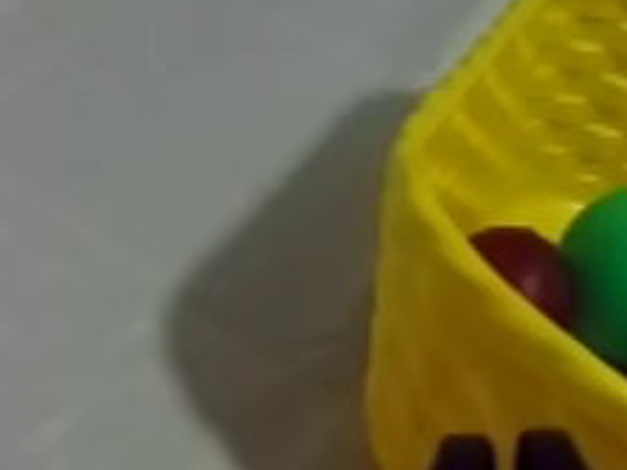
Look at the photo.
the spot at (x=493, y=257) range from camera:
34.3 cm
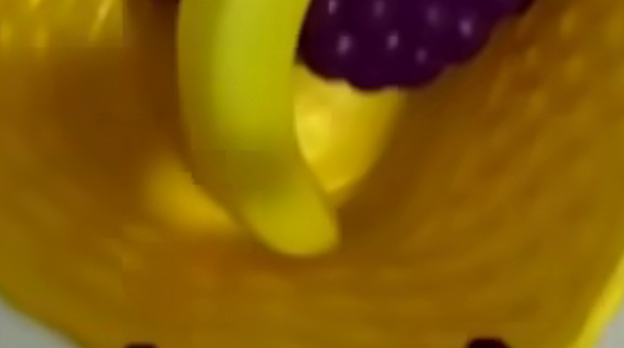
the banana at (x=246, y=26) range from camera:
21.3 cm
